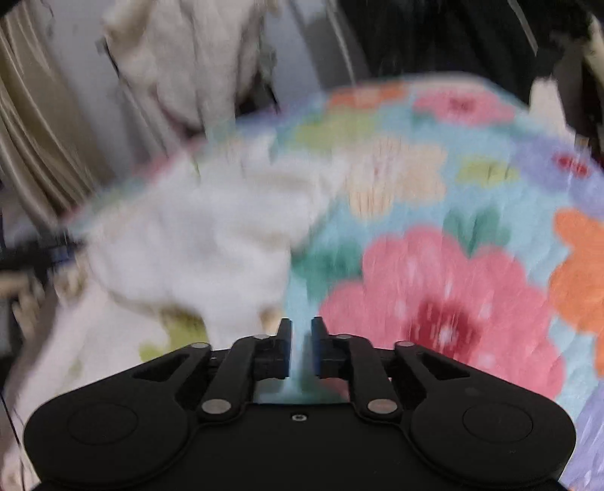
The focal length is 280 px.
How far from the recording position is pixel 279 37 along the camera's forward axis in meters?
0.82

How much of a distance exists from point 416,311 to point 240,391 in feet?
0.39

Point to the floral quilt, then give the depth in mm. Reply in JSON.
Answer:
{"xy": [453, 287], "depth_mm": 150}

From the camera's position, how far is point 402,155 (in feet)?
0.85

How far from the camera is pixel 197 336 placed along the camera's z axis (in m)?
0.18

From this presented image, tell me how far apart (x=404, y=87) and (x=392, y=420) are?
53.7cm

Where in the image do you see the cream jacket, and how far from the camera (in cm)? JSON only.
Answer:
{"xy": [189, 64], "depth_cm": 63.0}

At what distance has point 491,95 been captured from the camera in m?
0.32

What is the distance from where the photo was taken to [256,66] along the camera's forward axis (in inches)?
26.77

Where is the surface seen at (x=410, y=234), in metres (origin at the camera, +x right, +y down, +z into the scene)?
(0.080, -0.019, 0.188)

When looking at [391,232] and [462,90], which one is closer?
[391,232]

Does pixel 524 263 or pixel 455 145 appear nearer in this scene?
pixel 524 263

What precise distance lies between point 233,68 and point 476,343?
2.539ft

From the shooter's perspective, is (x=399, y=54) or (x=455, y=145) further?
(x=399, y=54)

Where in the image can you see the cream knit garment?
(196, 242)

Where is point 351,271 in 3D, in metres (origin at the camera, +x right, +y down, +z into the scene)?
(0.035, 0.007, 0.184)

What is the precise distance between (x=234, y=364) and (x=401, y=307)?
0.361ft

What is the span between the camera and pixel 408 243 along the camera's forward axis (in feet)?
0.60

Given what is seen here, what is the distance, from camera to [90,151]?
107.3 centimetres

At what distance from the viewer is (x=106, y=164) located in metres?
1.19
